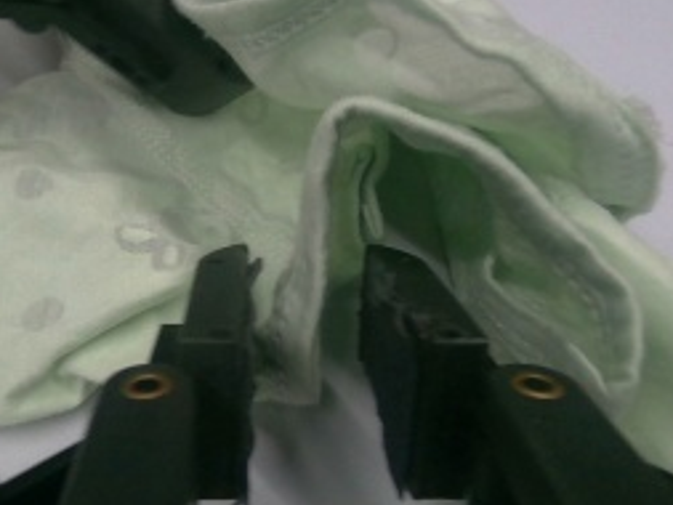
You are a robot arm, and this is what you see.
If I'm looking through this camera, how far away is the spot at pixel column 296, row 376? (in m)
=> 0.096 metres
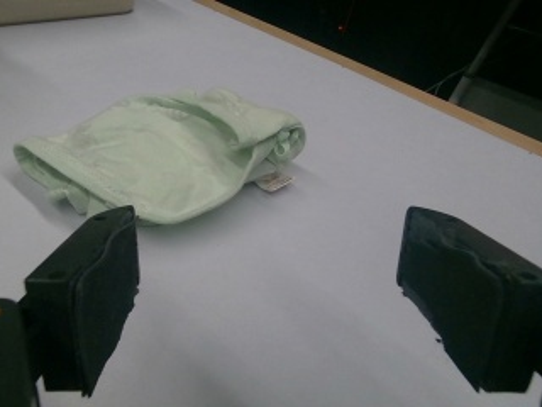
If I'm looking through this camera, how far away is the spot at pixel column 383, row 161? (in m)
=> 0.287 metres
